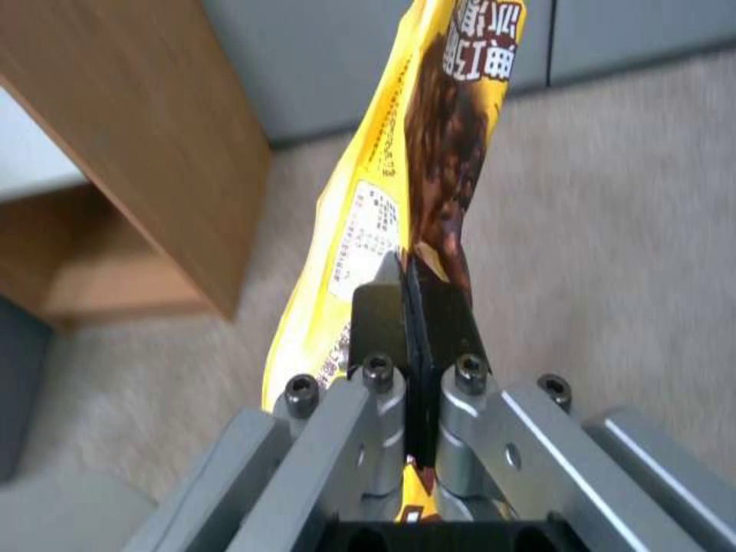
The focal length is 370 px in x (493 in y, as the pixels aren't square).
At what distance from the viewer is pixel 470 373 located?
91mm

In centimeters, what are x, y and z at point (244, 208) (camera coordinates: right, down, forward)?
(-18.6, -7.7, 55.1)

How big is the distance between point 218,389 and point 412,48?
1.555ft

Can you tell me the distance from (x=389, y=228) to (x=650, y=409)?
36.9 cm

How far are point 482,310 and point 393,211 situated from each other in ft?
0.98

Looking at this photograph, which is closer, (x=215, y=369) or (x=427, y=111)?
(x=427, y=111)

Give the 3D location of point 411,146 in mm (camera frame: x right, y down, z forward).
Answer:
(16, -36, 134)

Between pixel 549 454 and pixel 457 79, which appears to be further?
pixel 457 79

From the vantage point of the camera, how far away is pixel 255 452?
0.244 feet

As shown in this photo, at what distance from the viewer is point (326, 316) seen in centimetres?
14.9

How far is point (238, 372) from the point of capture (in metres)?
0.51

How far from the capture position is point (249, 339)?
510 millimetres

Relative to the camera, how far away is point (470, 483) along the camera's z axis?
96 mm

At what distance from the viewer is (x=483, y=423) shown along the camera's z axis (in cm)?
8.6

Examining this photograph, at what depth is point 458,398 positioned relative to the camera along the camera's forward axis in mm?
90

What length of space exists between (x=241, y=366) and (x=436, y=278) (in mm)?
437

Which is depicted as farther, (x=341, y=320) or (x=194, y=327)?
(x=194, y=327)

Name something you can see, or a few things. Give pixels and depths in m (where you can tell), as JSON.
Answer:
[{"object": "grey wall panels", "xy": [345, 60]}, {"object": "yellow wrapper", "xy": [399, 192], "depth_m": 0.136}]
